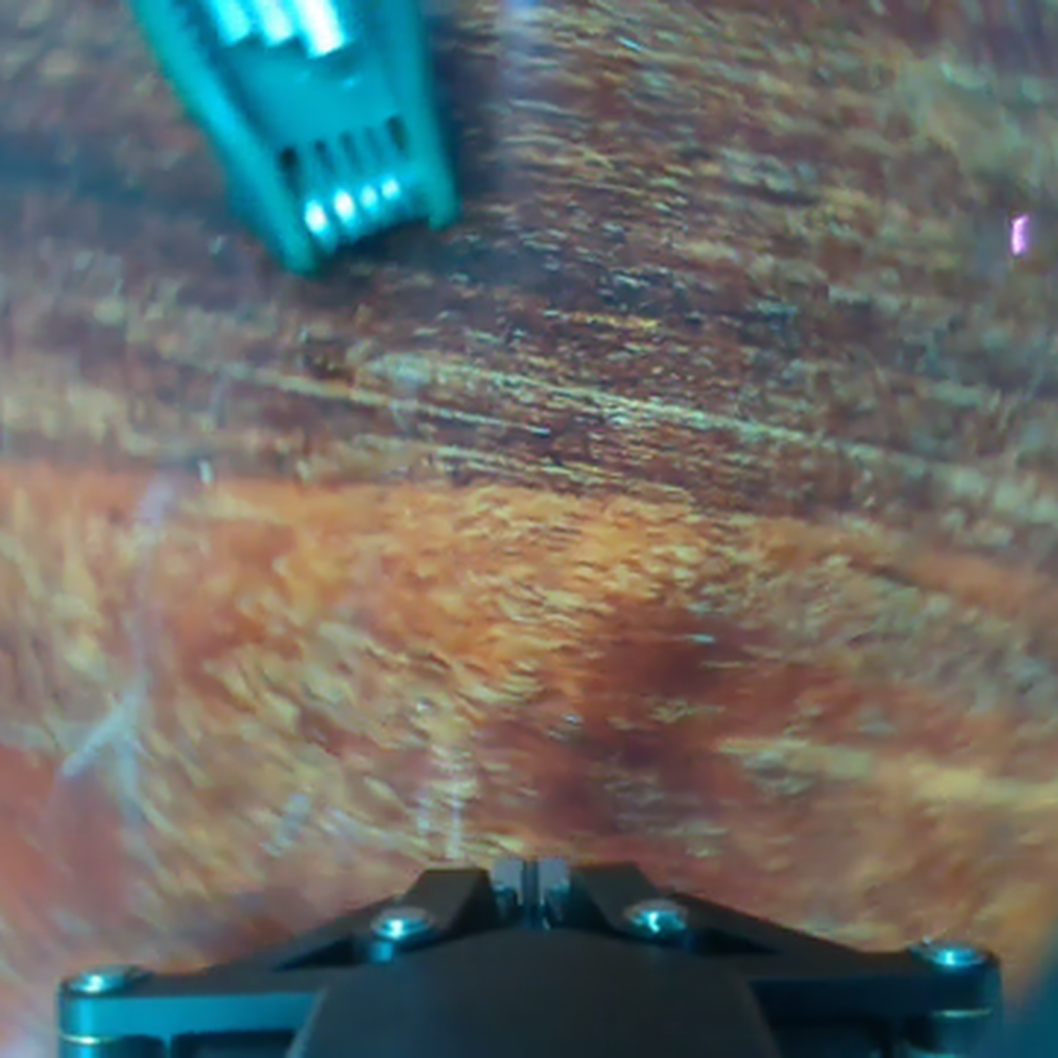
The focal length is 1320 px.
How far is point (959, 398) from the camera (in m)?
0.291
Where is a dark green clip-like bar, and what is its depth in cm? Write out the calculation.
Pixel: (301, 74)
Endpoints: (208, 139), (434, 97)
Apparent span = √((434 − 208)² + (139 − 97)²) = 230 px
Real span ≈ 4.1 cm
Distance from the camera = focal length × real span / apparent span = 1320 × 4.1 / 230 = 23.5 cm
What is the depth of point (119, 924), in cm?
26.7
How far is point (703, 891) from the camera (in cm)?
29.2
